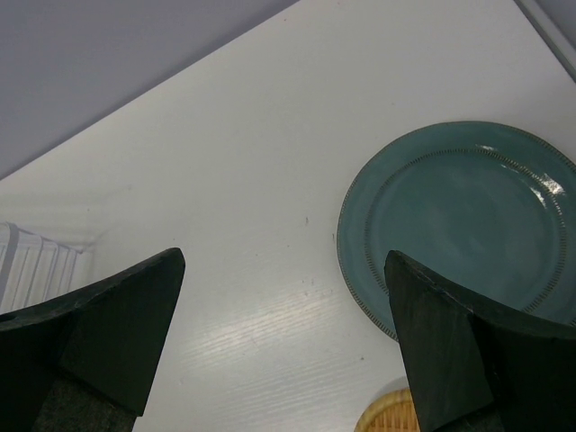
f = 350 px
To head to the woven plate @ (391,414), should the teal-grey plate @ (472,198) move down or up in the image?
down

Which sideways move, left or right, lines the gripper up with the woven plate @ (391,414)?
right

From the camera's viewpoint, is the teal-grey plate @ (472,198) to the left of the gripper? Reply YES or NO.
NO

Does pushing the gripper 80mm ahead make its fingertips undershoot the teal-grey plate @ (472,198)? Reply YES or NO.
YES

